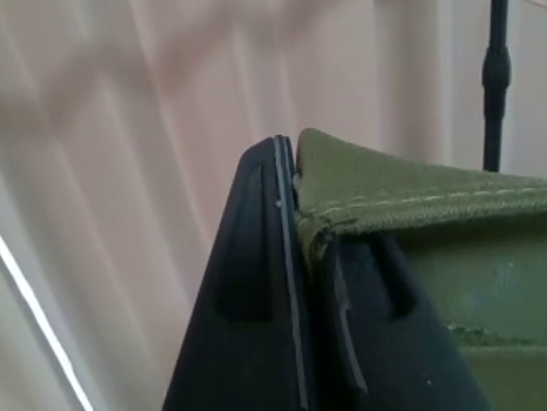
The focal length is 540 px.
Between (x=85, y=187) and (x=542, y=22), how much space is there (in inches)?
35.56

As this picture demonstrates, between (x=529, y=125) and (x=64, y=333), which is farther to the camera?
(x=529, y=125)

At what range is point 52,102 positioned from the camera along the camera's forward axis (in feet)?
2.209

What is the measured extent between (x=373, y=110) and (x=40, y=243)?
584mm

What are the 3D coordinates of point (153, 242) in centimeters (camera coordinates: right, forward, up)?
(-18.7, 83.8, -5.6)

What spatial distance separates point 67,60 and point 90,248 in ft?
0.900

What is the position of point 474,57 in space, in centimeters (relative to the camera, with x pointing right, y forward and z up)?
(37.0, 100.2, 27.4)

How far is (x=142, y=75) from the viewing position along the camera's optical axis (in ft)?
2.413

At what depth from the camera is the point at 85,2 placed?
2.159 feet

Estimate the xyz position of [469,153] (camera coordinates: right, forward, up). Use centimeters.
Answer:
(39.0, 109.4, 10.4)

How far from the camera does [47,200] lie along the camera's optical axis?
73.8 cm

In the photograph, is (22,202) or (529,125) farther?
(529,125)

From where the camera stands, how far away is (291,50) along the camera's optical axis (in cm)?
82.3

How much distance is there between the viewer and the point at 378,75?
3.023 ft

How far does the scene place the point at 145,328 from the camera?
0.889 m

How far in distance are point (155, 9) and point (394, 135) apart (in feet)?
1.618

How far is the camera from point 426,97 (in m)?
0.981

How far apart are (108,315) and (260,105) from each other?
0.408 meters

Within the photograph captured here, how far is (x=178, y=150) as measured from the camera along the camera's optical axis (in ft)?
2.633

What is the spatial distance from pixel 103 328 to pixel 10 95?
398 millimetres

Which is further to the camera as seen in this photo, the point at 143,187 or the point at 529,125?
the point at 529,125
